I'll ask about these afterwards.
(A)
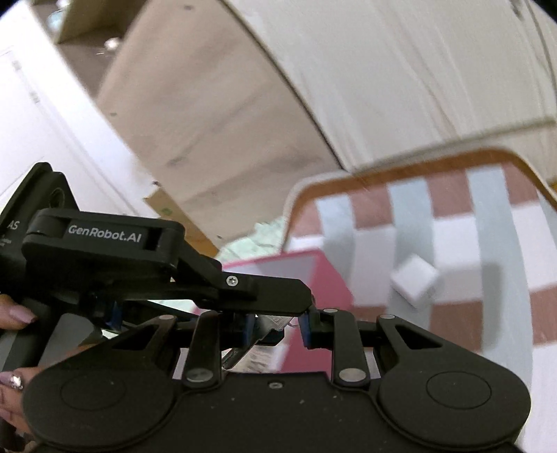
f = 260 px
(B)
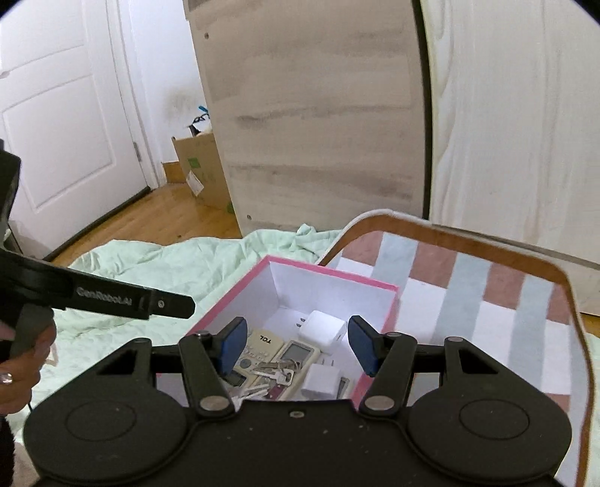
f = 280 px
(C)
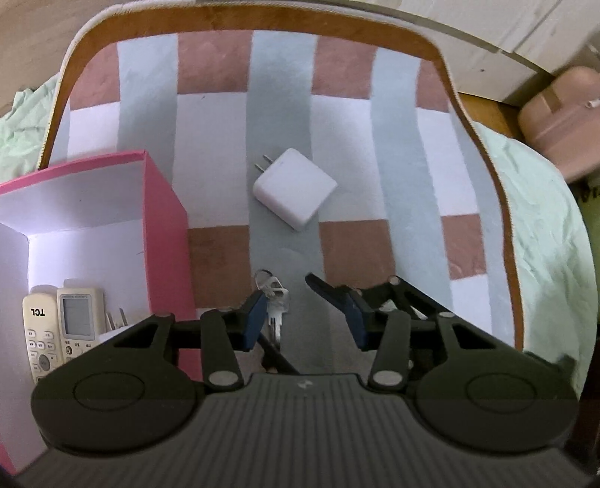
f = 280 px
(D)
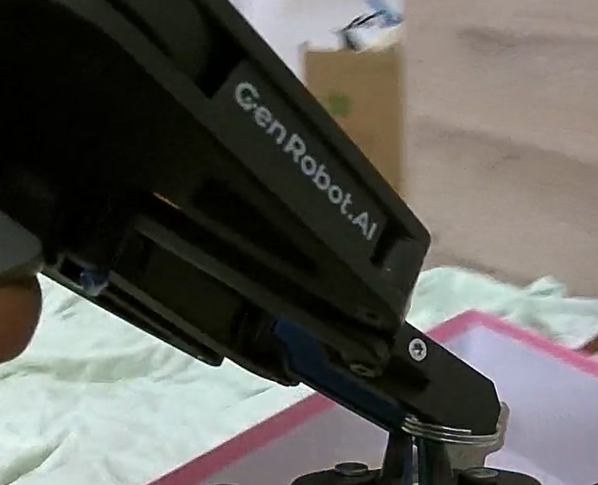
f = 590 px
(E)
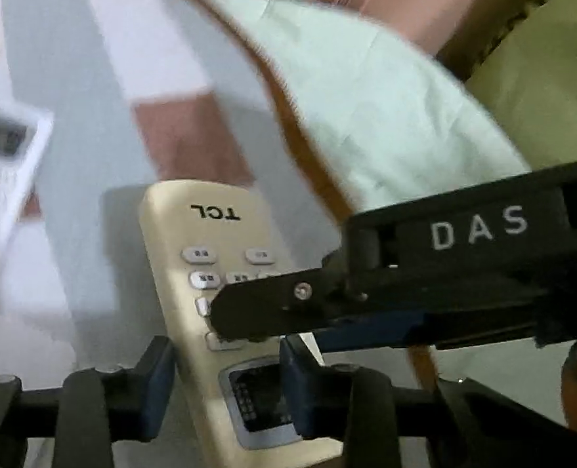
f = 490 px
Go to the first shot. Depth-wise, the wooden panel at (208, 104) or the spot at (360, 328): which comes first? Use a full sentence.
Of the wooden panel at (208, 104) and the spot at (360, 328), the shallower in depth is the spot at (360, 328).
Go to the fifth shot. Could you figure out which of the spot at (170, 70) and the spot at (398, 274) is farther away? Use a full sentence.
Of the spot at (170, 70) and the spot at (398, 274), the more remote from the camera is the spot at (170, 70).
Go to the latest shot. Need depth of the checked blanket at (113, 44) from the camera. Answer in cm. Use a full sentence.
The range from the camera to the checked blanket at (113, 44) is 28.4 centimeters.
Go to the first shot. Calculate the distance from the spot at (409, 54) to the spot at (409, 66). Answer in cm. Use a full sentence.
The vector from the spot at (409, 54) to the spot at (409, 66) has a length of 1.7 centimeters.
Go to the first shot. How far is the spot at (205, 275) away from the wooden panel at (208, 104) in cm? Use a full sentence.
A string stretched from the spot at (205, 275) to the wooden panel at (208, 104) would measure 42.5 centimeters.
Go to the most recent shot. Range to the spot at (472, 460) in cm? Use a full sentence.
The spot at (472, 460) has a depth from the camera of 6.6 centimeters.
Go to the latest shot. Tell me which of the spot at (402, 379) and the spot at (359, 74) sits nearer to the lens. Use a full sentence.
From the camera's viewpoint, the closer of the spot at (402, 379) and the spot at (359, 74) is the spot at (402, 379).
